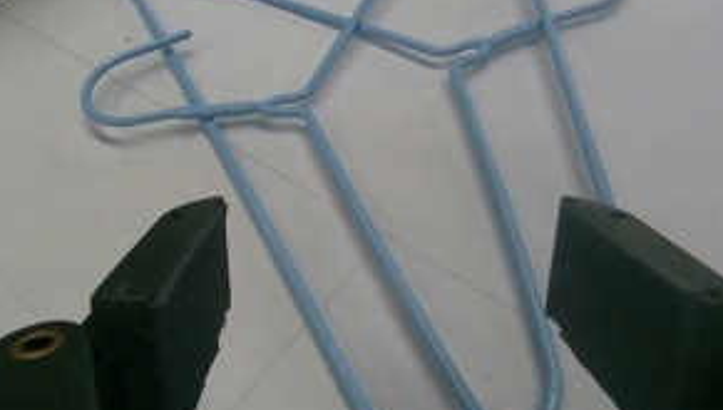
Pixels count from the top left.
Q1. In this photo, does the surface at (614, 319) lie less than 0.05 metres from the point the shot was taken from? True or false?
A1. False.

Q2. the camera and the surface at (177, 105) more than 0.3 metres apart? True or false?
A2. False.

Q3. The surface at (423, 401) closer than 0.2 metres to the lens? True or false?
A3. True.

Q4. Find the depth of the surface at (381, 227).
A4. 0.184 metres.

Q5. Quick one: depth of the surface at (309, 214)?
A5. Estimated at 0.190 metres.

